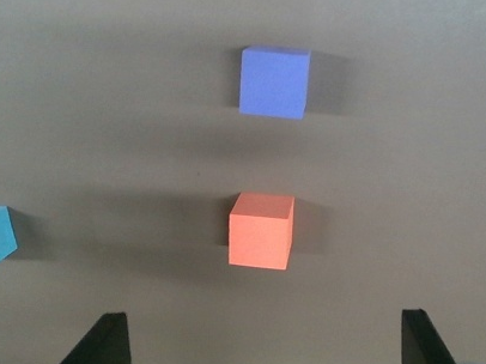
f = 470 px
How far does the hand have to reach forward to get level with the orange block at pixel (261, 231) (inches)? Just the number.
12.3
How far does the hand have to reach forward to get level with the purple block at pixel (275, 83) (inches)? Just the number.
10.9
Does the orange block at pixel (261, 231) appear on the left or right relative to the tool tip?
left
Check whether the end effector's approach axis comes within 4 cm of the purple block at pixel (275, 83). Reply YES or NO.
NO
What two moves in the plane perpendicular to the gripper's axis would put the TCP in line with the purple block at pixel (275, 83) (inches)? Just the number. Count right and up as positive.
[-0.2, 3.6]
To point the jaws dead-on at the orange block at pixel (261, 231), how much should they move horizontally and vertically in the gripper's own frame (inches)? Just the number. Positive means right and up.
[-0.9, -2.4]
